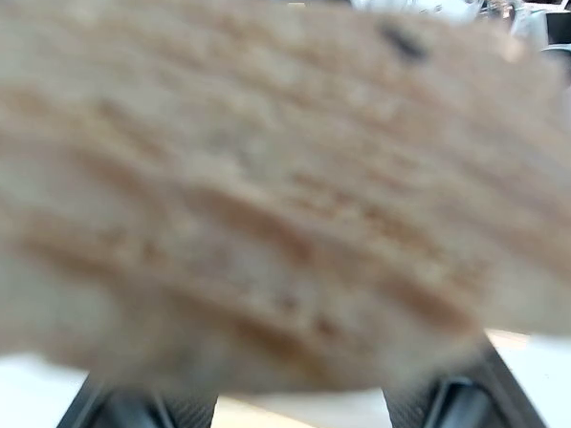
What distance is there between the spot at (80, 55) and the spot at (427, 417) in centimetres? Roughly is fine. Write numbers in words.
eleven centimetres
Depth to the spot at (254, 139), please. Use centimetres. Roughly is fine. Write numbers in words.
six centimetres
How far is the spot at (171, 47) from where the picture was taken in centimetres? Roughly is fine. Write numbers in words.
six centimetres
Estimate how far from the lens the spot at (256, 74) is. Use centimetres. Roughly is fine. Write numbers in words.
six centimetres
